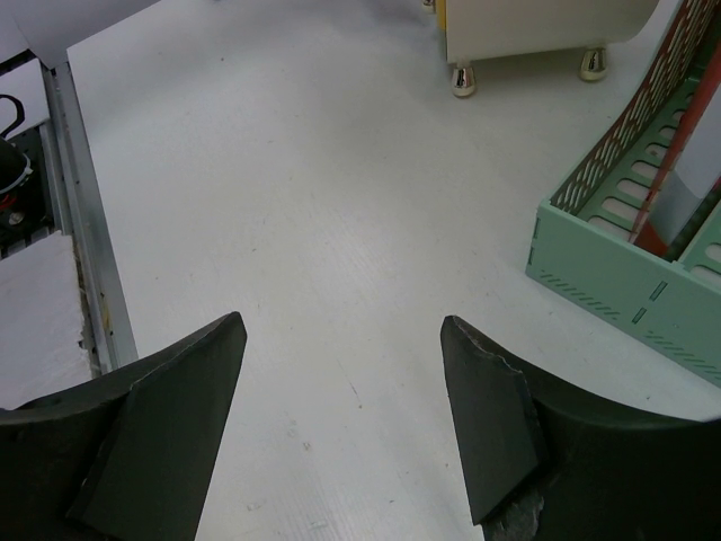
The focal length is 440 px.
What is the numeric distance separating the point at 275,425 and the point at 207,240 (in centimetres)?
20.4

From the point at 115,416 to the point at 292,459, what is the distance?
0.268 m

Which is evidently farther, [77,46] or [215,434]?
[77,46]

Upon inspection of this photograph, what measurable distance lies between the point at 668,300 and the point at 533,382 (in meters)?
0.224

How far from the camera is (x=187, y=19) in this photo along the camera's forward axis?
0.677m

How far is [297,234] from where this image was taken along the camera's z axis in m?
0.420

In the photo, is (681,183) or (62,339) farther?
(62,339)

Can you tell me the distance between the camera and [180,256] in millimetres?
438

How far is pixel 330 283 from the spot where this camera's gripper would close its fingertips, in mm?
237

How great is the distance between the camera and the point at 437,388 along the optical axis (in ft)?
1.052

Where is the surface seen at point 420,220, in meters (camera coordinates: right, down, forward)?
(0.054, -0.051, 0.397)

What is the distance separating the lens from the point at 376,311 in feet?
1.187

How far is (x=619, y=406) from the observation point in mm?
77

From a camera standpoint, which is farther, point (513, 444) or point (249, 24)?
point (249, 24)

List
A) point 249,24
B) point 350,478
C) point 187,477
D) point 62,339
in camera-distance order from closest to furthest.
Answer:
point 187,477 → point 350,478 → point 62,339 → point 249,24

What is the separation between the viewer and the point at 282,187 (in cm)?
45.4

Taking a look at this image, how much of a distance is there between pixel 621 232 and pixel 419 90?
0.848ft

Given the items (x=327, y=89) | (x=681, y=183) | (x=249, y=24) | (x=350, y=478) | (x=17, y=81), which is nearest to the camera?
(x=681, y=183)

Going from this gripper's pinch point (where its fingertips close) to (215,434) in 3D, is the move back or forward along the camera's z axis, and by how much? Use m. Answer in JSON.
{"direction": "back", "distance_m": 0.027}

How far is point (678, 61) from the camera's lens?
34.0 centimetres

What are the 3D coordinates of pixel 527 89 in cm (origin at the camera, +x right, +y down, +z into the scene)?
(17.1, -19.2, 44.8)

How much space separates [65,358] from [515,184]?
440mm

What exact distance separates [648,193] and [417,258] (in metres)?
0.196

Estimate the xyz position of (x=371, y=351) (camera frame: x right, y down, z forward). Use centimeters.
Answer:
(0.8, 5.8, 34.6)

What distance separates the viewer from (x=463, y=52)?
0.397 meters

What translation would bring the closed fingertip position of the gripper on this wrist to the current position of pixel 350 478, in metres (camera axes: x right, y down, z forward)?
(-0.001, 0.122, 0.153)

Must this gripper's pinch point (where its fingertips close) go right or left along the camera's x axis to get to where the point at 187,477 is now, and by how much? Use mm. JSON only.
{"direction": "left", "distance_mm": 35}
